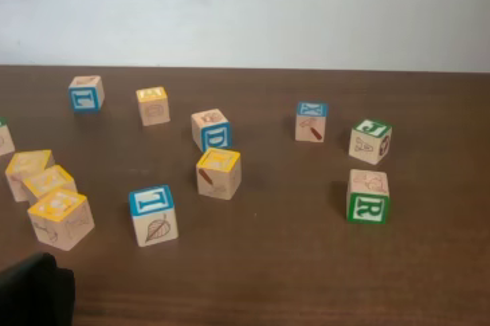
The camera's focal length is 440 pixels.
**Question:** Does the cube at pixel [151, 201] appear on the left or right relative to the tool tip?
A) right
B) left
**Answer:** B

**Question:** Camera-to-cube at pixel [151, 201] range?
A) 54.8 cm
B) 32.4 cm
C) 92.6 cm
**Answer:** B

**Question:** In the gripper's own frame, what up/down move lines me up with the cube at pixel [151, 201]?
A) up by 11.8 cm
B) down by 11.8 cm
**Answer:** B

